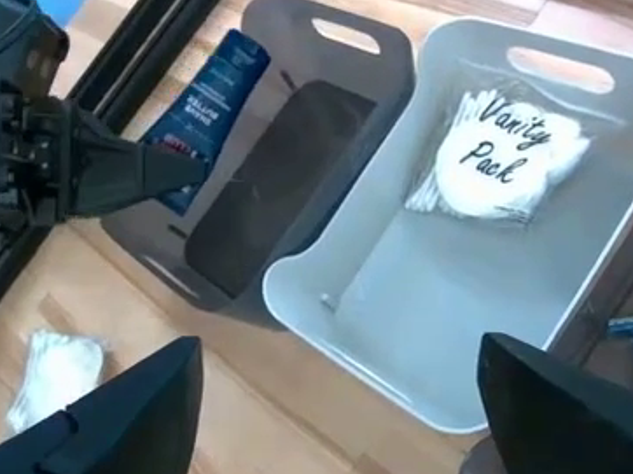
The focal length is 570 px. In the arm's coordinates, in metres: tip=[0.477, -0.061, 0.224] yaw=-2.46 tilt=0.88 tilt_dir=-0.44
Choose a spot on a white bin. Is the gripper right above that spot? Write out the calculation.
White bin: pixel (410, 280)
Going straight down, the gripper lands at: (524, 460)
Offset right in the picture ≈ -0.051 m
Offset up in the picture ≈ 0.108 m
Picture right, in the arm's axes = (cos(yaw), sin(yaw)) = (cos(-2.46), sin(-2.46)) = (-0.777, -0.630)
Picture up, in the arm's axes = (-sin(yaw), cos(yaw)) = (0.630, -0.777)
Move = offset right · picture right + offset up · picture up = -0.051 · (-0.777, -0.630) + 0.108 · (0.630, -0.777) = (0.108, -0.052) m
New position = tip + move = (0.477, -0.061) + (0.108, -0.052) = (0.585, -0.113) m
Distance to move = √(0.108² + (-0.052)²) = 0.120 m
Lined up (within 0.02 m)? 0.120 ≥ 0.02, so no
